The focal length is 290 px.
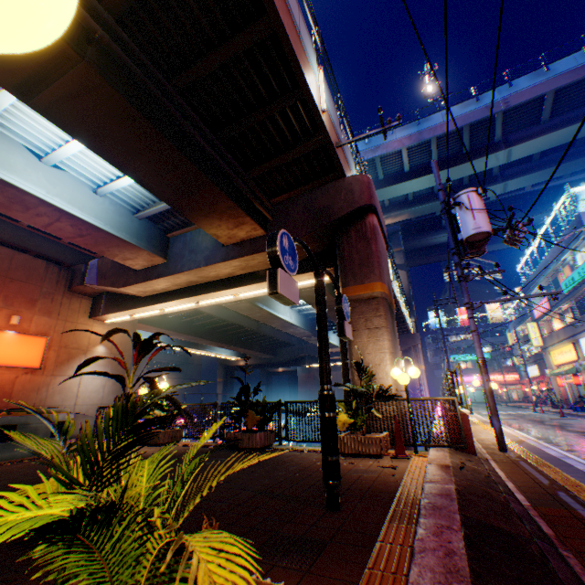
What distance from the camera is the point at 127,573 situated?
116 centimetres

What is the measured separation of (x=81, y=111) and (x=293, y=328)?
914 inches

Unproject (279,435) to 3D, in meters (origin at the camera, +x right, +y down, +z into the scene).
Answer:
(-0.40, 4.33, 8.85)

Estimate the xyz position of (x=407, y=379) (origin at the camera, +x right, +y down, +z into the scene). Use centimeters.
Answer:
(279, 212, 711)

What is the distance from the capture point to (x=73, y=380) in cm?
1634

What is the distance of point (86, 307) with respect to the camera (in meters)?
17.6

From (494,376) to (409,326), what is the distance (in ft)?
126

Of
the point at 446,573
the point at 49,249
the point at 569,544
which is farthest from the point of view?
the point at 49,249

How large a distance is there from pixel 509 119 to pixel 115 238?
3331cm

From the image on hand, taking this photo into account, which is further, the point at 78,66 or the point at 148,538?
the point at 78,66

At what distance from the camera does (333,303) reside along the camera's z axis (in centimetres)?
2084

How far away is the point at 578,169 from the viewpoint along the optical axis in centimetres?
3030

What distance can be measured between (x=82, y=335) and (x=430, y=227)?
4532 cm

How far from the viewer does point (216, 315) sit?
28703 millimetres

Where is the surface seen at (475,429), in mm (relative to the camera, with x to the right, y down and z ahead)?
(8194, 6110, 13078)

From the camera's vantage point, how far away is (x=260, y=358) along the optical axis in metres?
46.8

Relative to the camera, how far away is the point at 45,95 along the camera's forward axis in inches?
252

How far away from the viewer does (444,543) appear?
257 centimetres

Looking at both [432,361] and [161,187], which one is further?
[432,361]

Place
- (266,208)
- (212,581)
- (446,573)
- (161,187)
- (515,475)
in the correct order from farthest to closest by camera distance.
(266,208)
(161,187)
(515,475)
(446,573)
(212,581)

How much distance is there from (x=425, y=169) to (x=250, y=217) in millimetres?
27303

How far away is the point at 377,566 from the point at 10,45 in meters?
3.38
